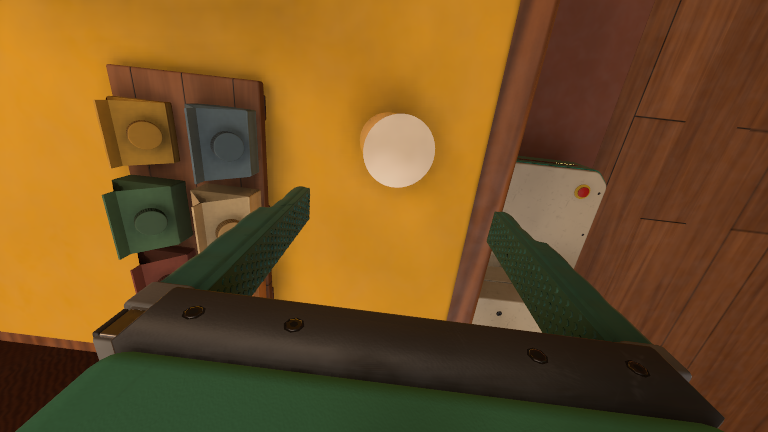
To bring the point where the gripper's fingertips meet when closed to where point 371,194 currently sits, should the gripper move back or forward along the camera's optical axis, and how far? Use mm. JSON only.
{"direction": "forward", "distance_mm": 188}

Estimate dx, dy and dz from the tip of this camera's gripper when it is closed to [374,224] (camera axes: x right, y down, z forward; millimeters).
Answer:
(-25, 13, 204)

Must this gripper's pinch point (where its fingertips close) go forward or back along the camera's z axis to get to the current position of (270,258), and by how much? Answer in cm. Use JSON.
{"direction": "back", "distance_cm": 6.3}

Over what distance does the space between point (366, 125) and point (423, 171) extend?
3.61 inches

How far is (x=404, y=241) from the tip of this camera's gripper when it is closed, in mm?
215

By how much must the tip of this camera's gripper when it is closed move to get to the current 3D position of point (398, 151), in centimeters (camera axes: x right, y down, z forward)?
(0.4, -6.6, 9.5)

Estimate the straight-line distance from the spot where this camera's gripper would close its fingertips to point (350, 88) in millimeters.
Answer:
213

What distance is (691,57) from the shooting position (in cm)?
96.2

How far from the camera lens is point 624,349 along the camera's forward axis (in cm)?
7.5

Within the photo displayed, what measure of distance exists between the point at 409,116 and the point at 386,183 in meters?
0.072

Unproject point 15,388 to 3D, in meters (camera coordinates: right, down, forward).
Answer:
(-1.103, 0.516, 0.877)

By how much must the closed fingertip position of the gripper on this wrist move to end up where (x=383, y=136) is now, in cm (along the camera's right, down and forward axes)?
(-1.2, -7.9, 8.7)

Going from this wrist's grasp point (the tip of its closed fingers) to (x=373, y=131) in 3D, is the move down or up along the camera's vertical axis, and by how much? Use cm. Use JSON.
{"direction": "up", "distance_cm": 8.3}

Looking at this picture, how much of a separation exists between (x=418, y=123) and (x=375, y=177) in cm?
7.0

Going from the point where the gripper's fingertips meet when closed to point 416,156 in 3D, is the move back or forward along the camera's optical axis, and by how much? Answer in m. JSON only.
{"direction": "forward", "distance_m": 0.100}

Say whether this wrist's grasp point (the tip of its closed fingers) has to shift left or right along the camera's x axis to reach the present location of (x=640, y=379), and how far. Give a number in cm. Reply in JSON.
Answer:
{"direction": "right", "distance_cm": 4.7}

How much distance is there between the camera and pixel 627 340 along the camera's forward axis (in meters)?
0.094

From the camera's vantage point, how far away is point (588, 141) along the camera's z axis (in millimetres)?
1065

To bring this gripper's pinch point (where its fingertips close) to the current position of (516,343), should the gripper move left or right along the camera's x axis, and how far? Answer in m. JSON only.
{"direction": "right", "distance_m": 0.022}

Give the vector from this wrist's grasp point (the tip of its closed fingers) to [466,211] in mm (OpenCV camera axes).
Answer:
(101, -5, 190)
